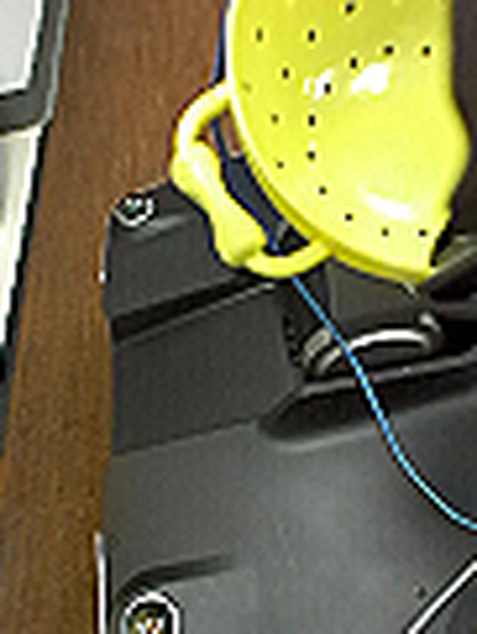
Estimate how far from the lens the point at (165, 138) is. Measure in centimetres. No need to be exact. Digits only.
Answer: 89
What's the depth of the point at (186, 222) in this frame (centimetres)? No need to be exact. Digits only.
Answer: 67
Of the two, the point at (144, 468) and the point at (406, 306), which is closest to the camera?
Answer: point at (406, 306)
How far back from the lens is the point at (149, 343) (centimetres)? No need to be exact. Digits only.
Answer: 63
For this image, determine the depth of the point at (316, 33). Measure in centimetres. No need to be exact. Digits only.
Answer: 15
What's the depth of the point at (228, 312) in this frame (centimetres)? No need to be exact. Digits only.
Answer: 60
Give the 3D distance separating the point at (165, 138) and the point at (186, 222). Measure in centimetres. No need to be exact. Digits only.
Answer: 30
